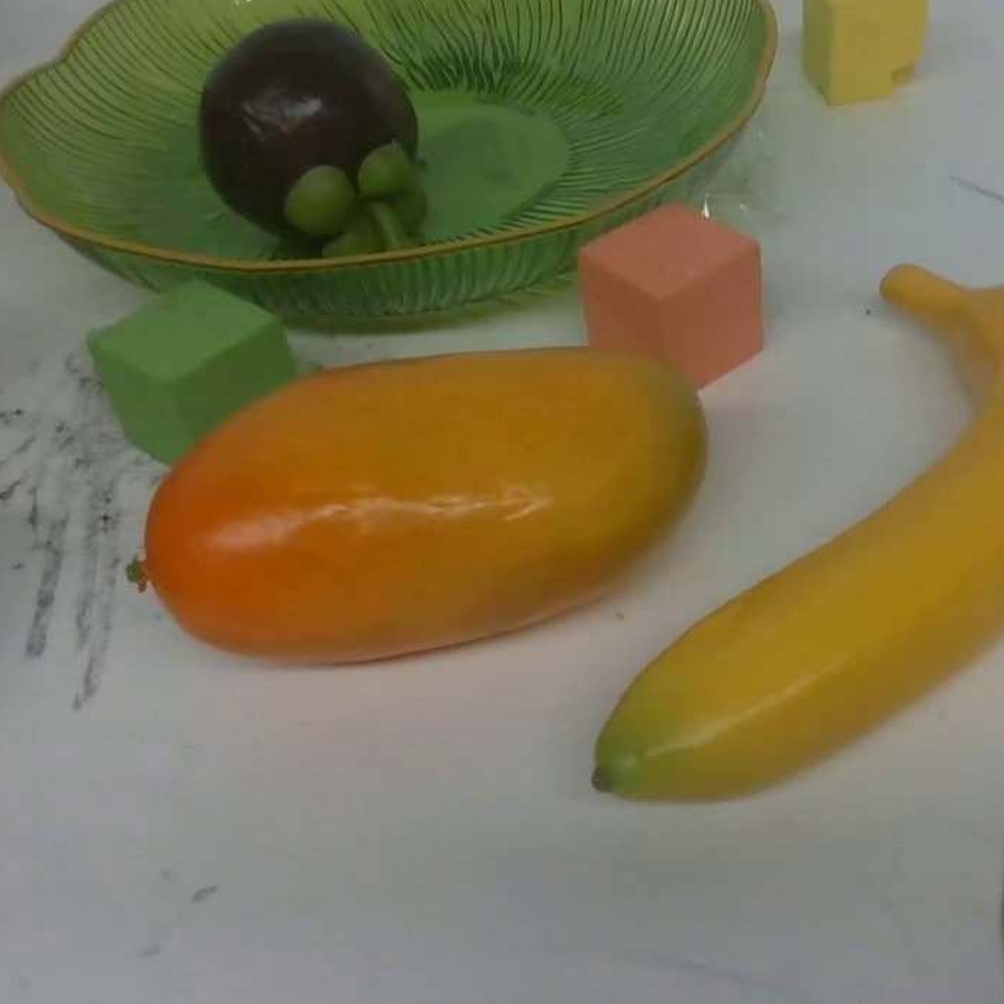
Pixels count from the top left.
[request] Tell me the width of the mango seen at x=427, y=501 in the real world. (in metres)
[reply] 0.063 metres wide.
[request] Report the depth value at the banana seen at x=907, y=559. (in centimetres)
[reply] Maybe 26.3 centimetres.
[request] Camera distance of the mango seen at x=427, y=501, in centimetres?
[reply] Somewhere near 26.0 centimetres.
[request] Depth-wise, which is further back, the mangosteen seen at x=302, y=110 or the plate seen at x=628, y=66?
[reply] Farther: the plate
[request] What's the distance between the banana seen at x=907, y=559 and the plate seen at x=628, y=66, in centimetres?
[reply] Looks like 28.3 centimetres.
